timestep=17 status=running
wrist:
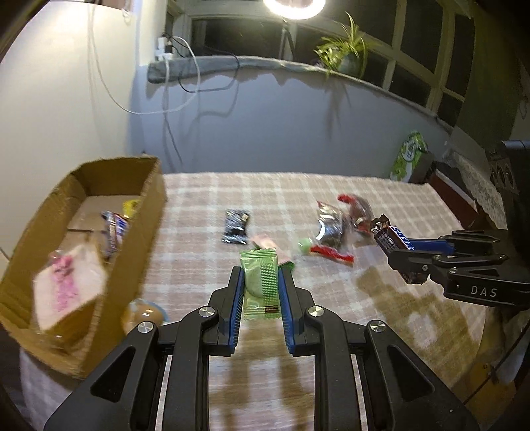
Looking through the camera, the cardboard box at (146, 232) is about 0.192 metres away.
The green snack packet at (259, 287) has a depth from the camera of 0.119 metres.
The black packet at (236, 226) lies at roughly 0.237 metres from the camera.
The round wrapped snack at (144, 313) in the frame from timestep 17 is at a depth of 0.139 metres.
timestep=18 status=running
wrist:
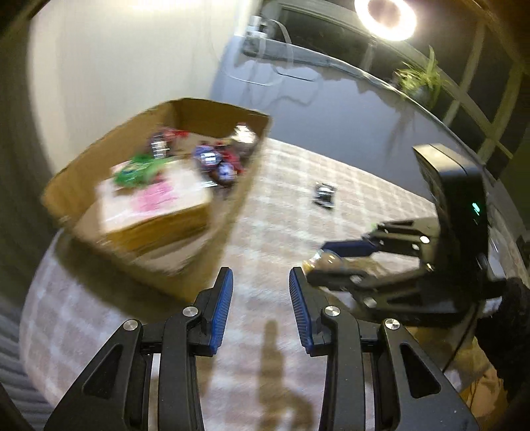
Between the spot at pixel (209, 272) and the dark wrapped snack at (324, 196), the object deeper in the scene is the dark wrapped snack at (324, 196).
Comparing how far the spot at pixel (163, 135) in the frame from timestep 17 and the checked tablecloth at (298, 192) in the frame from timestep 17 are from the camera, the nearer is the checked tablecloth at (298, 192) in the frame from timestep 17.
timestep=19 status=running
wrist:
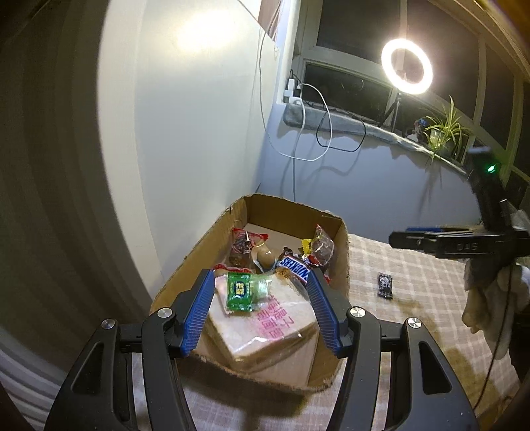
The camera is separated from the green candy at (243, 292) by 0.196 metres.
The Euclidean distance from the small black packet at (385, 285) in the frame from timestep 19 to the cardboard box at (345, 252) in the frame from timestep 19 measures 0.111 metres.
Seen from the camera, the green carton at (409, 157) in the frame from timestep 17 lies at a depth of 0.737 metres.
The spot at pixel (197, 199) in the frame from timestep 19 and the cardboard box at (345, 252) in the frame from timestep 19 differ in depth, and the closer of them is the cardboard box at (345, 252) in the frame from timestep 19.
